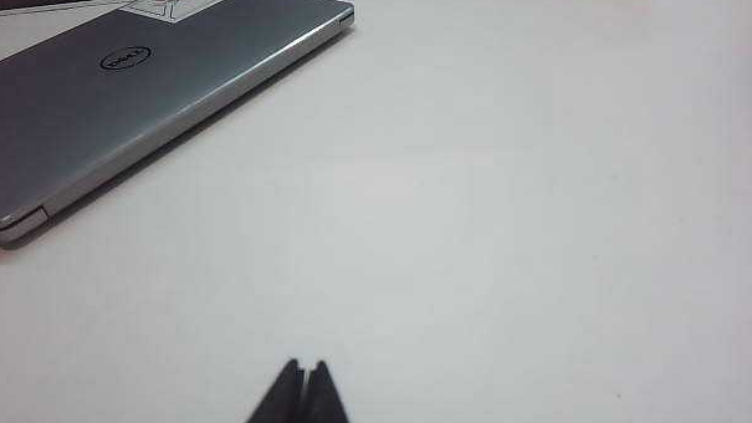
Operator: The silver-grey laptop: still ahead of the fingertips after they advance 10 centimetres in the direction they face? Answer in JSON.
Robot: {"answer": true}
Operator: Relative to the hand, does the silver-grey laptop fall on the left or right? Answer in JSON.
Robot: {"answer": "left"}
